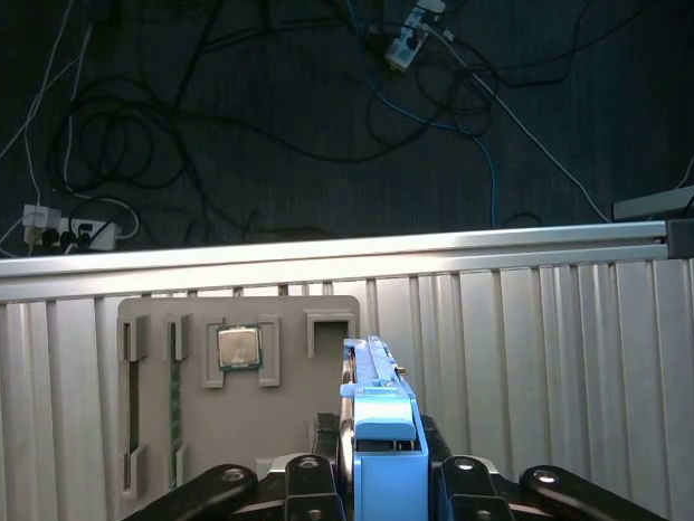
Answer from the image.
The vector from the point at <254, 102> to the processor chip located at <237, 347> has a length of 101 cm.
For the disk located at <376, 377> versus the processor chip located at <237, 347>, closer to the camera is the disk.
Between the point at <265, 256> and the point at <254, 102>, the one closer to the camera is the point at <265, 256>.
